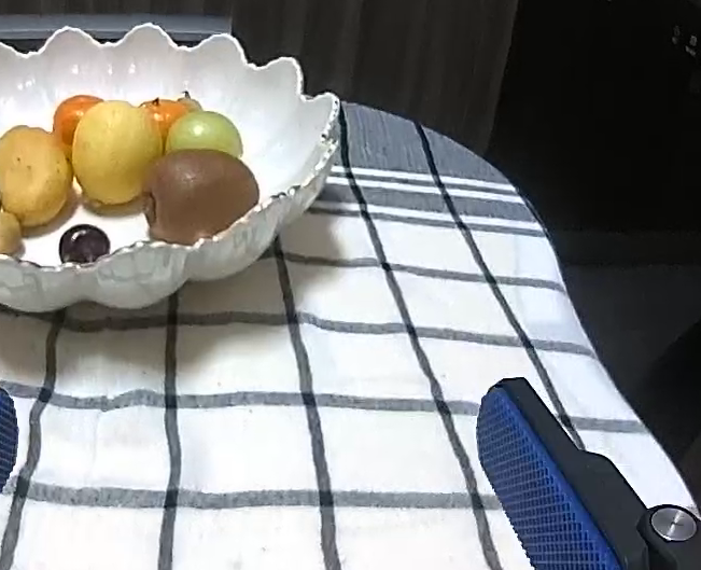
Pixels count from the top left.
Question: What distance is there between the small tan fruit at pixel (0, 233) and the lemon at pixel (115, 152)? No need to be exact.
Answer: 0.08 m.

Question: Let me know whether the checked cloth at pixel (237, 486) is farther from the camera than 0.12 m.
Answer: Yes.

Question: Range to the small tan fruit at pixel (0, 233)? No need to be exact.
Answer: 0.31 m.

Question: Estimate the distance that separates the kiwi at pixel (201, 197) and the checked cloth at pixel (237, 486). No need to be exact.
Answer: 0.15 m.

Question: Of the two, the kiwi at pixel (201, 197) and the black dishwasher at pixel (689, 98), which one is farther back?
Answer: The black dishwasher.

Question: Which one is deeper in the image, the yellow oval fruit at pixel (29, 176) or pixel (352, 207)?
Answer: Pixel (352, 207).

